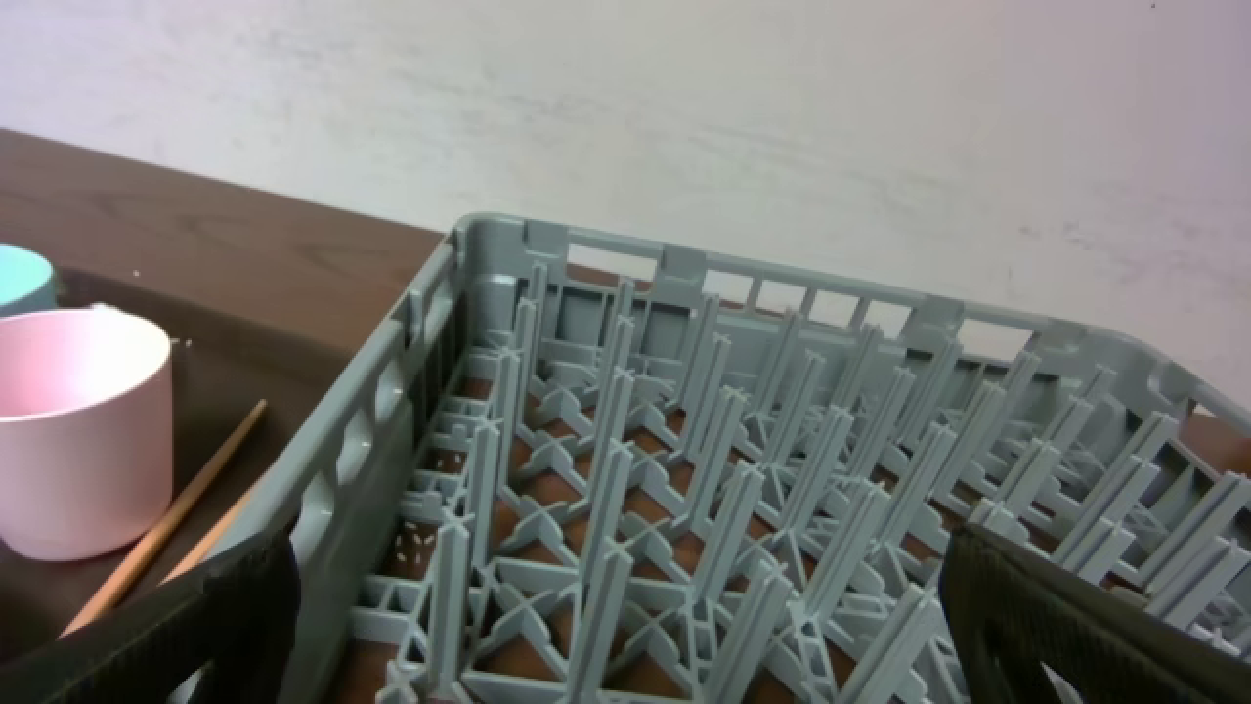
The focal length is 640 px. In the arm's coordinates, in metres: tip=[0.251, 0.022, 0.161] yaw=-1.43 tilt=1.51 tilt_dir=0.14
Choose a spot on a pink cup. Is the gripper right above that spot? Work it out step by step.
Pink cup: pixel (85, 358)
Going straight down, the gripper lands: below the image
Offset right in the image ≈ -0.218 m
Offset up in the image ≈ 0.164 m
Image right, in the arm's axes = (cos(yaw), sin(yaw)) = (cos(-1.43), sin(-1.43)) = (0.140, -0.990)
Image up, in the arm's axes = (-sin(yaw), cos(yaw)) = (0.990, 0.140)
Move = offset right * image right + offset up * image up = -0.218 * (0.140, -0.990) + 0.164 * (0.990, 0.140) = (0.132, 0.239) m
New position = tip + move = (0.251, 0.022) + (0.132, 0.239) = (0.383, 0.261) m
Distance to move = sqrt(0.132^2 + 0.239^2) = 0.273 m
Lined up (within 0.02 m)? 0.273 >= 0.02, so no
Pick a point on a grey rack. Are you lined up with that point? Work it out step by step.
Grey rack: pixel (622, 472)
Going straight down, the gripper lands: below the image
Offset right in the image ≈ 0.013 m
Offset up in the image ≈ 0.132 m
Image right, in the arm's axes = (cos(yaw), sin(yaw)) = (cos(-1.43), sin(-1.43)) = (0.140, -0.990)
Image up, in the arm's axes = (-sin(yaw), cos(yaw)) = (0.990, 0.140)
Move = offset right * image right + offset up * image up = 0.013 * (0.140, -0.990) + 0.132 * (0.990, 0.140) = (0.133, 0.006) m
New position = tip + move = (0.251, 0.022) + (0.133, 0.006) = (0.384, 0.028) m
Distance to move = sqrt(0.133^2 + 0.006^2) = 0.133 m
Lined up (within 0.02 m)? 0.133 >= 0.02, so no
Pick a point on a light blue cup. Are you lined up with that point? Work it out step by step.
Light blue cup: pixel (28, 282)
Going straight down, the gripper lands: below the image
Offset right in the image ≈ -0.256 m
Offset up in the image ≈ 0.190 m
Image right, in the arm's axes = (cos(yaw), sin(yaw)) = (cos(-1.43), sin(-1.43)) = (0.140, -0.990)
Image up, in the arm's axes = (-sin(yaw), cos(yaw)) = (0.990, 0.140)
Move = offset right * image right + offset up * image up = -0.256 * (0.140, -0.990) + 0.190 * (0.990, 0.140) = (0.152, 0.280) m
New position = tip + move = (0.251, 0.022) + (0.152, 0.280) = (0.403, 0.302) m
Distance to move = sqrt(0.152^2 + 0.280^2) = 0.319 m
Lined up (within 0.02 m)? 0.319 >= 0.02, so no
